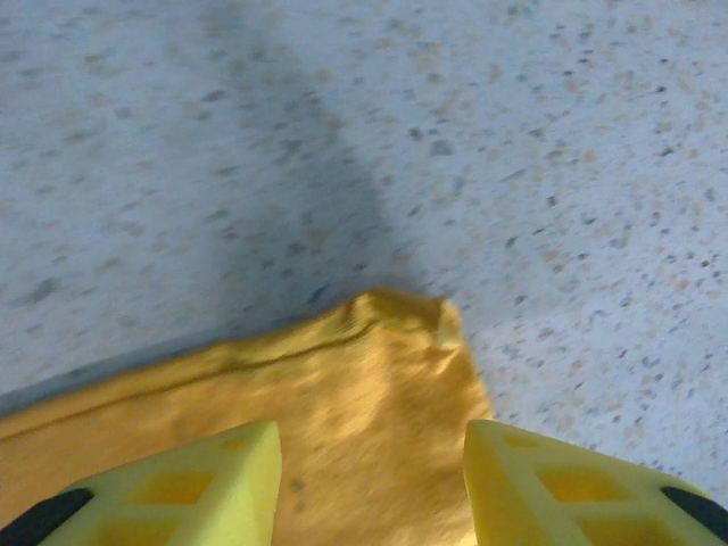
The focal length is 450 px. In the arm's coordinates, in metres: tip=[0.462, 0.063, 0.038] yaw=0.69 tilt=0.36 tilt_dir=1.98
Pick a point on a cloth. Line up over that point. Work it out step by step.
Cloth: at (370, 387)
Going straight down, the gripper lands at: (362, 401)
Gap right in the image ~ 0.002 m
Gap up in the image ~ 0.004 m
Image right, in the arm's axes = (cos(yaw), sin(yaw)) = (cos(0.69), sin(0.69)) = (0.771, 0.637)
Image up, in the arm's axes = (-sin(yaw), cos(yaw)) = (-0.637, 0.771)
Move = gap right * image right + gap up * image up = 0.002 * (0.771, 0.637) + 0.004 * (-0.637, 0.771) = (-0.001, 0.004) m
New position = tip + move = (0.462, 0.063) + (-0.001, 0.004) = (0.461, 0.067) m
Distance to move = sqrt((-0.001)**2 + 0.004**2) = 0.004 m
Lined up already (within 0.02 m)? 0.004 < 0.02, so yes
